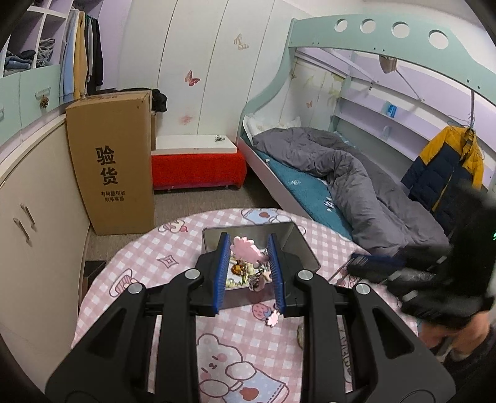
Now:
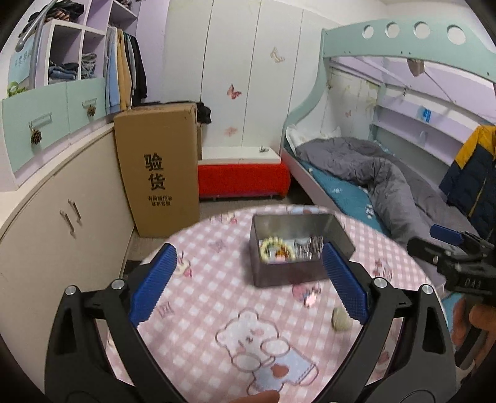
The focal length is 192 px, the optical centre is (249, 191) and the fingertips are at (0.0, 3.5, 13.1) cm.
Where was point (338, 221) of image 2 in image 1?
[299, 230]
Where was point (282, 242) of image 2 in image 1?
[237, 257]
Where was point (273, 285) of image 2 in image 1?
[231, 306]
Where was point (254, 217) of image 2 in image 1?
[204, 231]
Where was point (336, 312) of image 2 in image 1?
[301, 329]
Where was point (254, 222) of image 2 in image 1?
[204, 237]
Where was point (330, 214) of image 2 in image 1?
[291, 223]
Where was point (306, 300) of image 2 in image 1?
[268, 319]
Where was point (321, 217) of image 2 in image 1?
[280, 226]
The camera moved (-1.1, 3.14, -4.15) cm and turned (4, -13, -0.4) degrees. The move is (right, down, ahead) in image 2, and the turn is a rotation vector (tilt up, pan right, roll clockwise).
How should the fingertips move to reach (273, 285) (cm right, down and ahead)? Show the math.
Match in image 1: (231, 306)
Lens distortion: too large to triangulate
Depth: about 25.0 cm
Right of the camera: about 3.4 cm
Down from the camera: about 13.4 cm
Offset = (right, down, depth) - fingertips = (3.4, 13.4, 25.0) - (0.0, 3.5, 13.1) = (3.4, 9.9, 11.9) cm
Between the fingers? no
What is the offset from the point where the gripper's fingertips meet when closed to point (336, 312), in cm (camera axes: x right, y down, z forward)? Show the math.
Match in image 1: (301, 329)
Lens distortion: too large to triangulate
Depth: about 20.8 cm
Right of the camera: about 12.2 cm
Down from the camera: about 16.9 cm
Offset = (right, down, depth) - fingertips = (12.2, 16.9, 20.8) - (0.0, 3.5, 13.1) = (12.2, 13.4, 7.7) cm
Between the fingers? no
